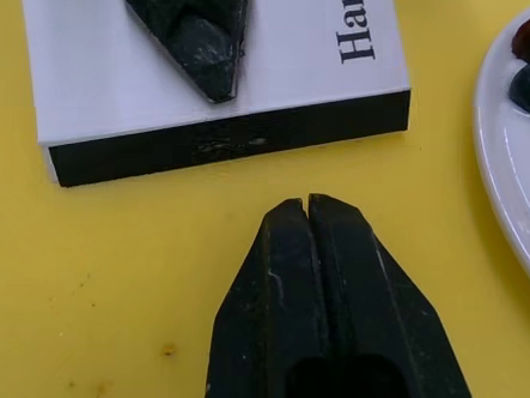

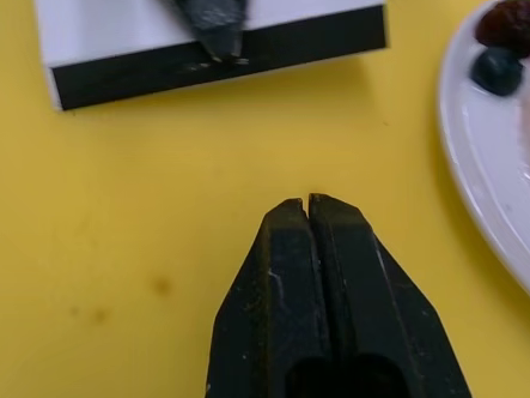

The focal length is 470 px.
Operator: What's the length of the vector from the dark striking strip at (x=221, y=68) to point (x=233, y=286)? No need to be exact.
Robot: Approx. 6 centimeters.
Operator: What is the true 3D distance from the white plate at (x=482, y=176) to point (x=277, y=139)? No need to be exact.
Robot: Approx. 5 centimeters.
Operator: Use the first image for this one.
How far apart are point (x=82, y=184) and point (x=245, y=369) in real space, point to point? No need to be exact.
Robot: Approx. 6 centimeters.
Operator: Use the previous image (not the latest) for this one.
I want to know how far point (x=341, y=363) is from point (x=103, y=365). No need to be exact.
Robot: Approx. 5 centimeters.
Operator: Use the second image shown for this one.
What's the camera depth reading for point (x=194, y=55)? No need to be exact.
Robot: Approx. 11 centimeters.
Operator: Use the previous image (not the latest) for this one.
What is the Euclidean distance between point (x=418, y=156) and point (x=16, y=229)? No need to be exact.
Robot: Approx. 9 centimeters.
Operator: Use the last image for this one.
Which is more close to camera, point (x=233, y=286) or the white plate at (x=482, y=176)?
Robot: Point (x=233, y=286).
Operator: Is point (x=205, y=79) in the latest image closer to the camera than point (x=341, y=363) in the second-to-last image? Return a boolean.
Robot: False
